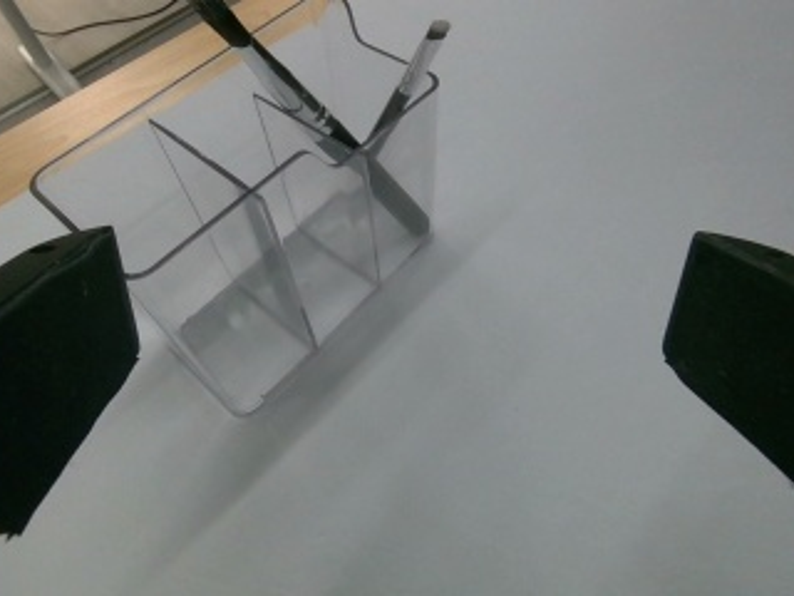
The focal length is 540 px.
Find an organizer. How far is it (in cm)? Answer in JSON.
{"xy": [266, 234], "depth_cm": 16.3}
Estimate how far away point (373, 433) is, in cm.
21.3
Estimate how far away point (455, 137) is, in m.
0.30
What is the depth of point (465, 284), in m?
0.25
